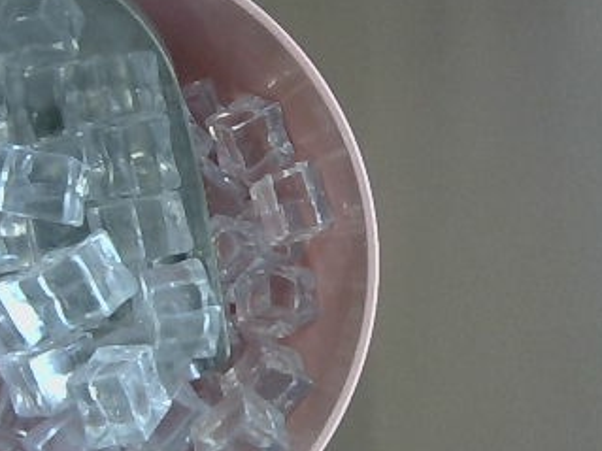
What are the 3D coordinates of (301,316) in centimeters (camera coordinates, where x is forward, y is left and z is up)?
(30.8, 0.0, -3.2)

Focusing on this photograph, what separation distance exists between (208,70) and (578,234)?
0.534 ft

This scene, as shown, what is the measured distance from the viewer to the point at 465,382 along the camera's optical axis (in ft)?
1.155

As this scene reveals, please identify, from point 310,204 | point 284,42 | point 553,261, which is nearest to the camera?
point 284,42

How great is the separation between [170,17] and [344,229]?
89 mm

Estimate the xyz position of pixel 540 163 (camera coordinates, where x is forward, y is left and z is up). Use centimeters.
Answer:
(35.3, -9.8, 2.5)

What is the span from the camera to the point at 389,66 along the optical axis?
354mm

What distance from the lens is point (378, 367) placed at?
1.156 feet

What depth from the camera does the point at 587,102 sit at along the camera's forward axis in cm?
35.4

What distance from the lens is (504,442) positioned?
0.351 meters

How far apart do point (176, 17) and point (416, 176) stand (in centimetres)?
12.1

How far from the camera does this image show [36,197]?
265mm

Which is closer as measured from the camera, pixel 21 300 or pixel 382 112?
pixel 21 300

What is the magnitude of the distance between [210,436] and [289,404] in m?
0.027

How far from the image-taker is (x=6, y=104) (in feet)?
0.887

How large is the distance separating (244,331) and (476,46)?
15.3 cm

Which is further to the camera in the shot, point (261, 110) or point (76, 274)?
point (261, 110)

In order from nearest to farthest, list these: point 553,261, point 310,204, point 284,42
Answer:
point 284,42 → point 310,204 → point 553,261

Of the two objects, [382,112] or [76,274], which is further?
[382,112]

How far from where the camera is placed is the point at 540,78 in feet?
1.162

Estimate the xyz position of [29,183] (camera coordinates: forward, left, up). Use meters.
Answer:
(0.265, 0.082, 0.013)

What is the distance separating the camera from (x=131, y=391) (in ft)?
0.867

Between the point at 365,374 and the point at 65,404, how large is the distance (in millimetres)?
128
